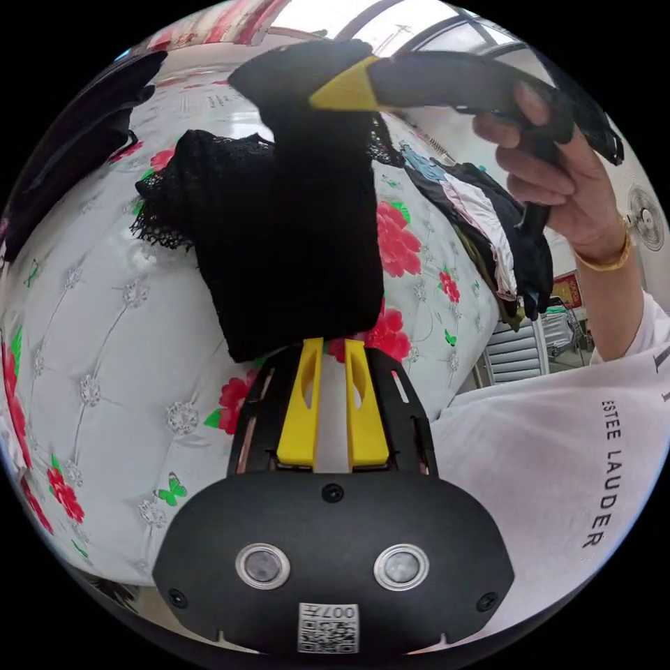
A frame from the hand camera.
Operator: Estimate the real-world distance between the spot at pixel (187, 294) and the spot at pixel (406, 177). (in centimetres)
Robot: About 77.4 cm.
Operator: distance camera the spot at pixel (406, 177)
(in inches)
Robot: About 21.4 in.
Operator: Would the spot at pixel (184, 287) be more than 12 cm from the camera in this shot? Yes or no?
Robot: Yes.
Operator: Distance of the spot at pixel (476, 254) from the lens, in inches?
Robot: About 24.1 in.
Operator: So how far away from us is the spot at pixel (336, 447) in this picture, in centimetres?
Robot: About 23.1 cm.
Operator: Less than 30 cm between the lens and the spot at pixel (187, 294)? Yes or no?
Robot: Yes.
